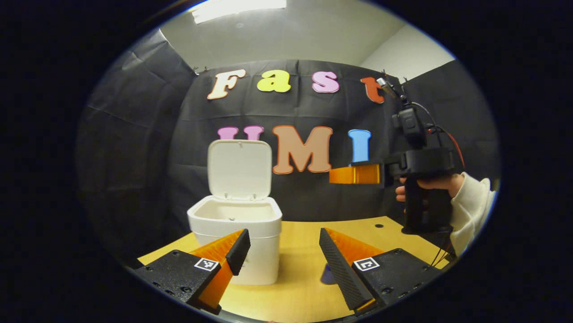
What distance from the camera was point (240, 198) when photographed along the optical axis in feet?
1.286

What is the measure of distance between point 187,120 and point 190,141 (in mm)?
192

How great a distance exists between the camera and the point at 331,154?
77.8cm

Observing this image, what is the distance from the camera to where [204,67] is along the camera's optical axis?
837 millimetres

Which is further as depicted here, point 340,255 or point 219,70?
point 219,70

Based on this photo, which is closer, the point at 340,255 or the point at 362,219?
the point at 340,255

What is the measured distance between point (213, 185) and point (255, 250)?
0.239m

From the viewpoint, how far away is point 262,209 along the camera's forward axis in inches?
15.38

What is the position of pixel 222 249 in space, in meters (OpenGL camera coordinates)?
(-0.054, -0.084, -0.091)

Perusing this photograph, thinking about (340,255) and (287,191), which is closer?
(340,255)

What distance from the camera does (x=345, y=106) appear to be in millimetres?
752

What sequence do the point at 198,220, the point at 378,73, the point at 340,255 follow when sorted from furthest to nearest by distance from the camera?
the point at 378,73, the point at 198,220, the point at 340,255

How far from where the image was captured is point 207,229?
21.4 cm

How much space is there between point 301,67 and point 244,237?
3.666 ft

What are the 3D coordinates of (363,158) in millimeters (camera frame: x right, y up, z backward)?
(461, 33, -758)

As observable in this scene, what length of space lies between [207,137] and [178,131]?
0.920 feet

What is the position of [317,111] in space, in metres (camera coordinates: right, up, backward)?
(0.183, 0.339, -0.765)

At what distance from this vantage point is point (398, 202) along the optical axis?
27.30 inches

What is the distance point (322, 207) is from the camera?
31.45 inches

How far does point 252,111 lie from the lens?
2.561 feet

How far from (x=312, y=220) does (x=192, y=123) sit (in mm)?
1083

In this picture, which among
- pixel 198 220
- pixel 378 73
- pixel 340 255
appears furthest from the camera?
pixel 378 73

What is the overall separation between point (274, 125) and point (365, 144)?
0.554m
